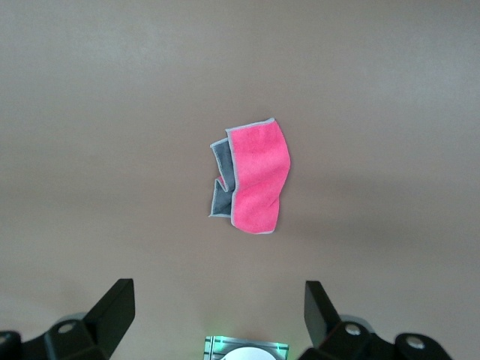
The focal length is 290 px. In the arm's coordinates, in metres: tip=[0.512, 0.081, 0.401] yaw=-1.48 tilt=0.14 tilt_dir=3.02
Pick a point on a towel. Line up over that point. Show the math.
Towel: pixel (252, 157)
Going straight down, the gripper lands at: (240, 160)
Gap right in the picture ≈ 0.023 m
Gap up in the picture ≈ 0.005 m
Picture right, in the arm's axes = (cos(yaw), sin(yaw)) = (cos(-1.48), sin(-1.48)) = (0.091, -0.996)
Picture up, in the arm's axes = (-sin(yaw), cos(yaw)) = (0.996, 0.091)
Move = gap right × picture right + gap up × picture up = 0.023 × (0.091, -0.996) + 0.005 × (0.996, 0.091) = (0.007, -0.022) m
Target = tip + move = (0.512, 0.081) + (0.007, -0.022) = (0.519, 0.059) m
Length of the move = √(0.007² + (-0.022)²) = 0.023 m
Lined up already (within 0.02 m)? 0.023 ≥ 0.02, so no
